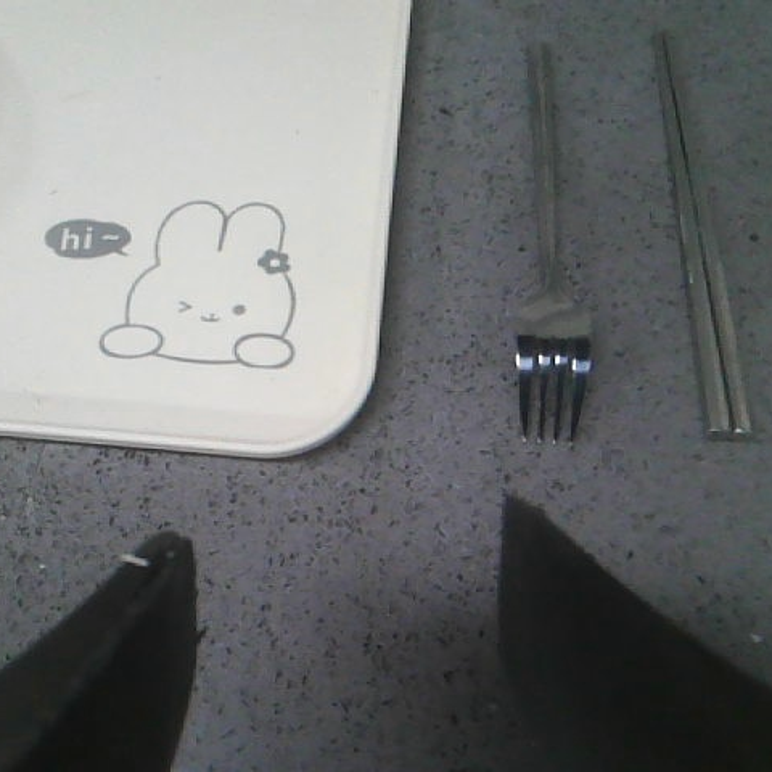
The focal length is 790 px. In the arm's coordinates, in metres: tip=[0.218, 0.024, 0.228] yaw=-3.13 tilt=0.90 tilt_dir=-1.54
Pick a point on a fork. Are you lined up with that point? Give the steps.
Fork: pixel (554, 325)
Where the gripper would land if lowered straight down: (373, 707)
Error right in the picture ≈ 0.066 m
Error up in the picture ≈ 0.119 m
Picture right, in the arm's axes = (cos(yaw), sin(yaw)) = (cos(-3.13), sin(-3.13)) = (-1.000, -0.012)
Picture up, in the arm's axes = (-sin(yaw), cos(yaw)) = (0.012, -1.000)
Move = error right × picture right + error up × picture up = 0.066 × (-1.000, -0.012) + 0.119 × (0.012, -1.000) = (-0.065, -0.120) m
Goal = tip + move = (0.218, 0.024) + (-0.065, -0.120) = (0.153, -0.096) m
Distance to move = √((-0.065)² + (-0.120)²) = 0.136 m
Lined up (within 0.02 m)? 0.136 ≥ 0.02, so no
